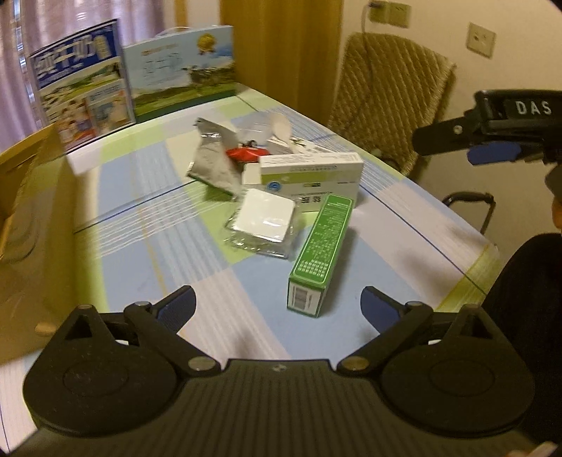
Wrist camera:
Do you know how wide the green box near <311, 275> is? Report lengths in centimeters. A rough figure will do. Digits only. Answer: 3
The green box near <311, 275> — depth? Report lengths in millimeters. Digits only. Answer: 196
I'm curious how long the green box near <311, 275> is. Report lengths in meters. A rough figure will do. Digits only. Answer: 0.12
